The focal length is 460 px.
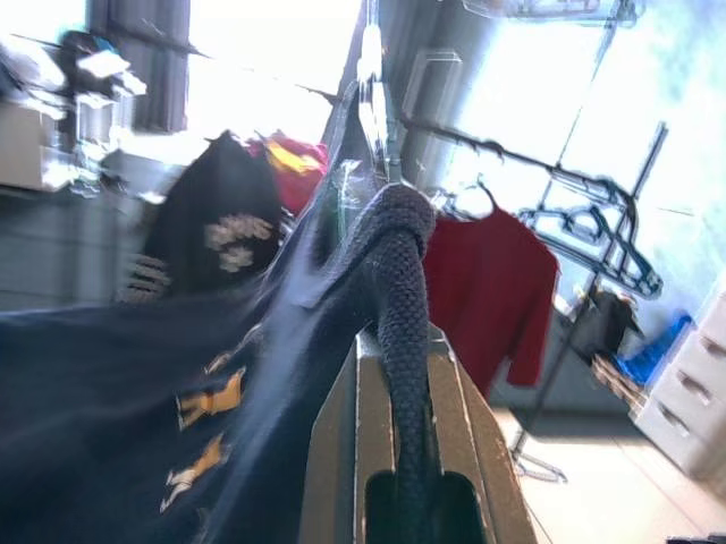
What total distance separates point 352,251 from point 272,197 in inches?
29.84

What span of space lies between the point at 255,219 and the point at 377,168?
2.334 feet

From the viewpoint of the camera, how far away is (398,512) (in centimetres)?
6.7

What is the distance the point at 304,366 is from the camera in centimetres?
11.4

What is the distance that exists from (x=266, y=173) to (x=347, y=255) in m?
0.761

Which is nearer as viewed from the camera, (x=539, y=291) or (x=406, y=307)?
(x=406, y=307)

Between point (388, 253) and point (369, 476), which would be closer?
point (369, 476)

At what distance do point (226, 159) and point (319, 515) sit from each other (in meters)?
0.820

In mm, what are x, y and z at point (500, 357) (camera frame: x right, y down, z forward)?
(251, 163, 851)

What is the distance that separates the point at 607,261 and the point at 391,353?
3.079 feet

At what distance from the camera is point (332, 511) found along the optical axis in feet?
0.203

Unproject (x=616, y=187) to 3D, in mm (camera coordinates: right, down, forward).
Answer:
(481, -158, 875)

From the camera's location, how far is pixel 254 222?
2.734ft

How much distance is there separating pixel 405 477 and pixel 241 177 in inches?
31.72

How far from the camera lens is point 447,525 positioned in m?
0.065

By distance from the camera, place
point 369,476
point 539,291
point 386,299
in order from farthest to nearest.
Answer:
point 539,291 > point 386,299 > point 369,476

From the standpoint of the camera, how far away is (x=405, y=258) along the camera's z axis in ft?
0.284

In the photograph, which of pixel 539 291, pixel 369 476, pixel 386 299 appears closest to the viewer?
pixel 369 476

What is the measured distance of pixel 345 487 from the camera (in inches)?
2.54

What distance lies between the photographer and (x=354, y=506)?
0.062 metres

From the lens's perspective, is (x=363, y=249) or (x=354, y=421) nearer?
(x=354, y=421)

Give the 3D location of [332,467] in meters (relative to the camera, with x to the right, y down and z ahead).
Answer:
(-0.005, 0.029, 0.066)

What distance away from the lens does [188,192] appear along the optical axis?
2.664 feet
